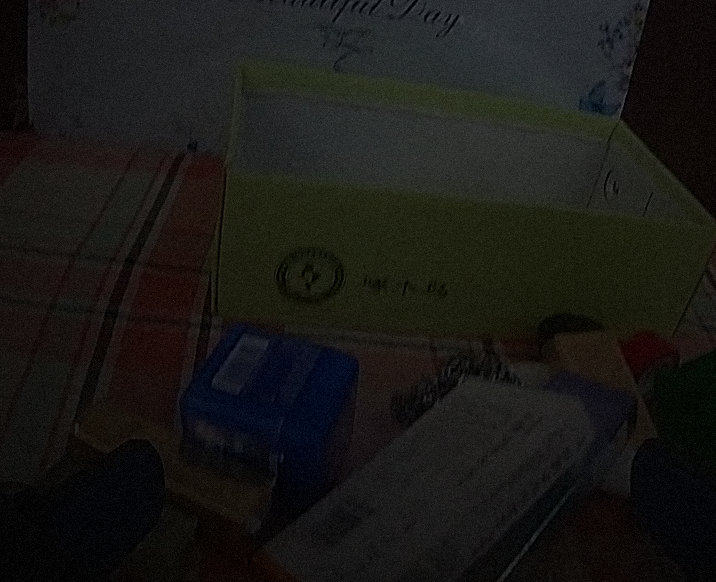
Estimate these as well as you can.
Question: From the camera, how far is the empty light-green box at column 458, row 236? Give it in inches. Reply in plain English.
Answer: 14.8 inches or so.

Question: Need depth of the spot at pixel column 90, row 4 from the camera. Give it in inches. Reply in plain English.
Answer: Maybe 19.9 inches.

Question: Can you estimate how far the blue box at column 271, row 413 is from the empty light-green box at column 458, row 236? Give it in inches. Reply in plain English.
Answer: 6.0 inches

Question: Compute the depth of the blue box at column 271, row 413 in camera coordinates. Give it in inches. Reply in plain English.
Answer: 10.6 inches from the camera.

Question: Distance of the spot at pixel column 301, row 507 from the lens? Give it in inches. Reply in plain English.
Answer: Its depth is about 11.2 inches.

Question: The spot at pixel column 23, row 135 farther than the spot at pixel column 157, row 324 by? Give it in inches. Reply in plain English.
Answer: Around 6.4 inches, I think.

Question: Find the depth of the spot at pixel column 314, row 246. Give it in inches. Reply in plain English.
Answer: Around 14.6 inches.

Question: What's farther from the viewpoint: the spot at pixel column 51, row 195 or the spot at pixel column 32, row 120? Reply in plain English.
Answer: Probably the spot at pixel column 32, row 120.

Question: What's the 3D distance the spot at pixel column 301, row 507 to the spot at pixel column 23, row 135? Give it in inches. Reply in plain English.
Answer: I'd say 16.1 inches.

